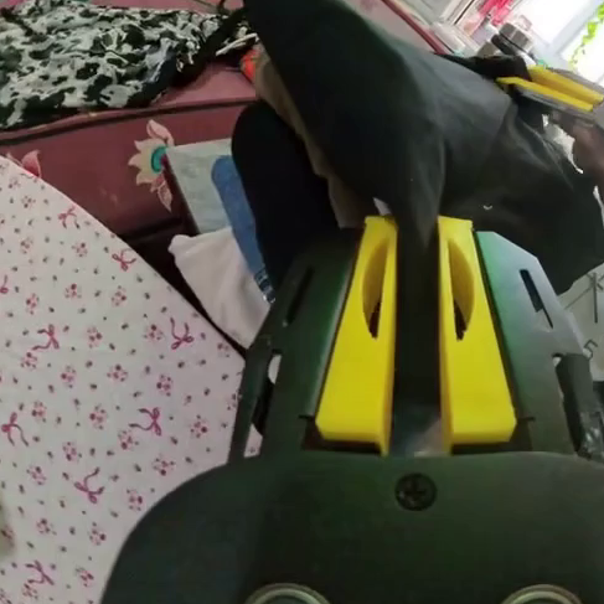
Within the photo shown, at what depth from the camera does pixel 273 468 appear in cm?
6.0

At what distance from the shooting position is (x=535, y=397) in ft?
0.198

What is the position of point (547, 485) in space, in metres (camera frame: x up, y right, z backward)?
(-0.033, 0.036, -0.044)

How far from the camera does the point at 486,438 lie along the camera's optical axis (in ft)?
0.197

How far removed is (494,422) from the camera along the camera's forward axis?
0.060m

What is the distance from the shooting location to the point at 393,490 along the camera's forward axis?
0.053 m

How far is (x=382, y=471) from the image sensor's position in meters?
0.055

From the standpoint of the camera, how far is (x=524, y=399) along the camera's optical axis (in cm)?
6.1

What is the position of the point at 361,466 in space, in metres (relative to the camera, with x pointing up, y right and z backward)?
(-0.028, 0.008, -0.057)

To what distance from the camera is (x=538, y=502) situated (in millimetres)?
43

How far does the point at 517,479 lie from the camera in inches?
1.84
